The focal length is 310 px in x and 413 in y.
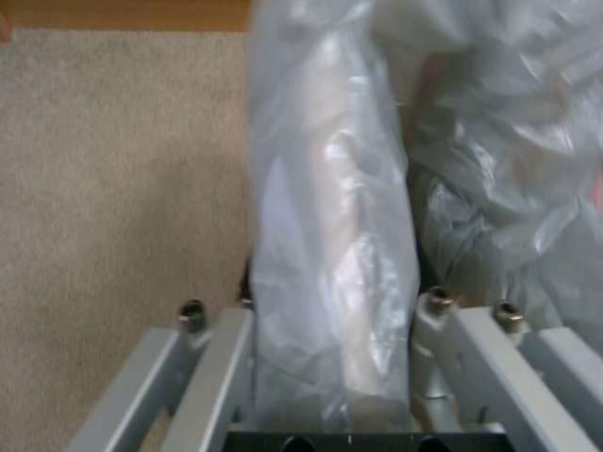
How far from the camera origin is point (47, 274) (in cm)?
28.4

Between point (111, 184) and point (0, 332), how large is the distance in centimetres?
13.3

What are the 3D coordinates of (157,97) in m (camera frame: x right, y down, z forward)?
(-0.172, -0.114, 0.363)

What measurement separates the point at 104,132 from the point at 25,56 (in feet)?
0.349

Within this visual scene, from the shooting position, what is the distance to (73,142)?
32.3cm

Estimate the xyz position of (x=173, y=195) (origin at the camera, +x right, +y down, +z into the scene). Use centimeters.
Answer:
(-14.1, -2.5, 33.7)

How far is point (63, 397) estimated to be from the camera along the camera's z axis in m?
0.262

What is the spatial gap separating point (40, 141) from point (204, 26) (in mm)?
212

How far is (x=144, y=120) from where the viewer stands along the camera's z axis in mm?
351

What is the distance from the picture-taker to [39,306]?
10.86 inches

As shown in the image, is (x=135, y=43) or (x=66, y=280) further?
(x=135, y=43)

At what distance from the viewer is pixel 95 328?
0.929 feet

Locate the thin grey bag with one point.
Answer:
(333, 252)

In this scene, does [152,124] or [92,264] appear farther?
[152,124]

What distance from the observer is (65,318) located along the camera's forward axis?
10.97 inches

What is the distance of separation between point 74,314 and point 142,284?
6.0cm

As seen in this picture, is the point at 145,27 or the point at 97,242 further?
the point at 145,27

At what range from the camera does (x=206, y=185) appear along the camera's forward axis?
351mm
